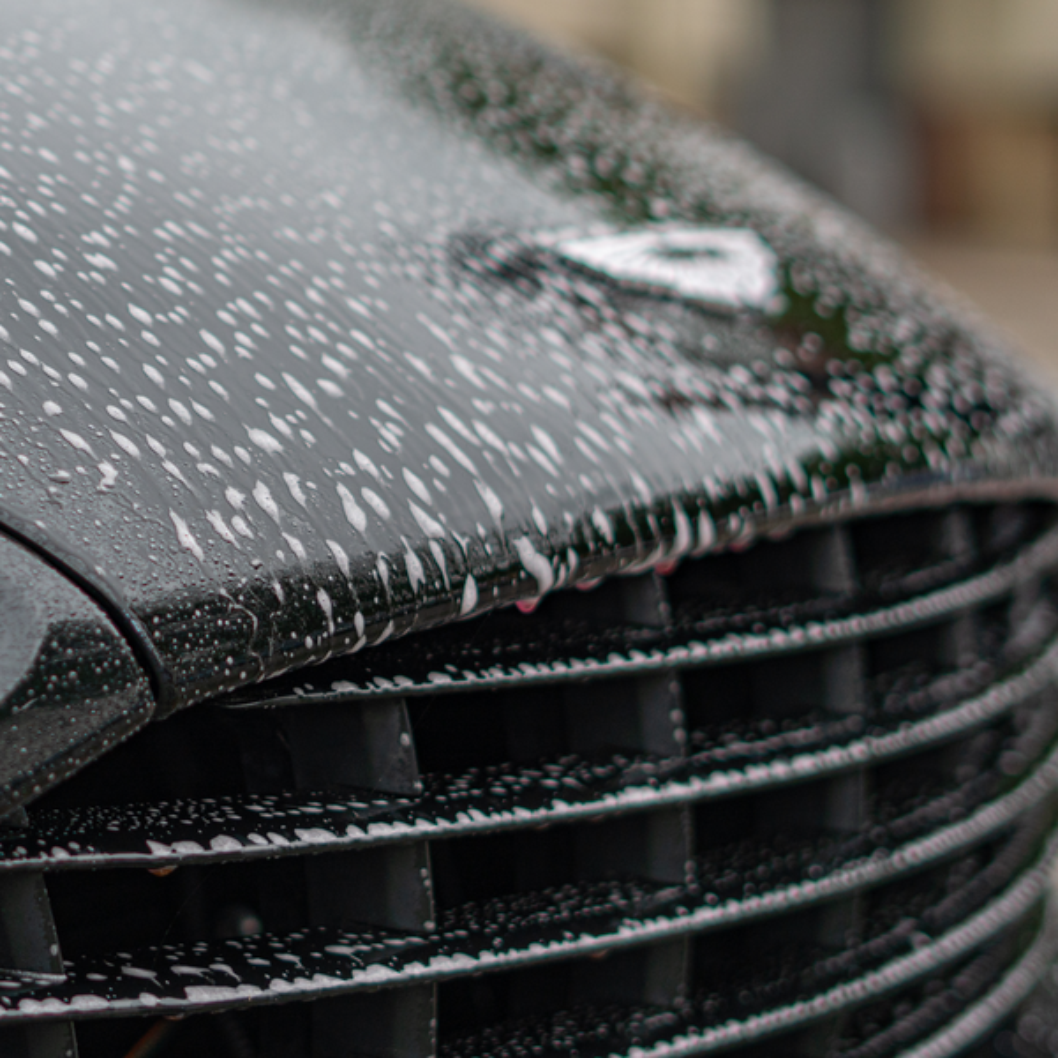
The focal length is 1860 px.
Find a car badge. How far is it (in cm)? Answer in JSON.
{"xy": [685, 263], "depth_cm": 64.3}
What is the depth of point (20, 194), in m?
0.516
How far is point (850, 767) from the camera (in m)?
0.587
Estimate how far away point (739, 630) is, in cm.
57.0
